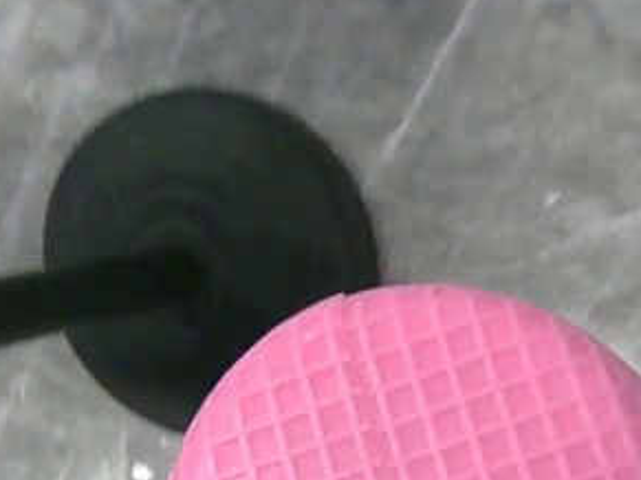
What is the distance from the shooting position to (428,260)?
0.287 meters

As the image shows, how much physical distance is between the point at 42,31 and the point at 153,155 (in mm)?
63

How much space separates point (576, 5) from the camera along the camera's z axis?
10.24 inches

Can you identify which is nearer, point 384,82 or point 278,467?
point 278,467

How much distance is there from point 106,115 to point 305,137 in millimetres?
63

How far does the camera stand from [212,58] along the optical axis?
0.312 meters

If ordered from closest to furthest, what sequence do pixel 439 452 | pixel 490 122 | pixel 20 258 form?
pixel 439 452 < pixel 490 122 < pixel 20 258

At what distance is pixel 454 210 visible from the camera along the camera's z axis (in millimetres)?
282

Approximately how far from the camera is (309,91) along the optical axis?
299 mm

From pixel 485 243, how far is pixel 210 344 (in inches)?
3.50

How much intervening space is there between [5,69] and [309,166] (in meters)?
0.118

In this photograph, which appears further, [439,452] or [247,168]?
[247,168]

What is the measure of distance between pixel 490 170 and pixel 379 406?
204 mm

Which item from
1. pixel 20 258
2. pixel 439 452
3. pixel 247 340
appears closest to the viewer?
pixel 439 452

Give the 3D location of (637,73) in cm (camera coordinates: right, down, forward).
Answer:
(8.6, -4.6, 25.4)

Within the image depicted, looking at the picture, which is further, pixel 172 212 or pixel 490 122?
pixel 172 212

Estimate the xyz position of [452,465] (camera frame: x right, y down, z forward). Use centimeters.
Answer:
(1.0, 1.8, 7.6)

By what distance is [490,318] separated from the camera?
0.272 feet

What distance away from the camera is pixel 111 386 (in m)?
0.325

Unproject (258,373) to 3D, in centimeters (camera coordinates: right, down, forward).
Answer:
(-0.5, 1.1, 8.4)

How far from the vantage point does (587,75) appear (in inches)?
10.25

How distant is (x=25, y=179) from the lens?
34.9cm

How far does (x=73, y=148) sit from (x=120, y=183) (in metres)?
0.020
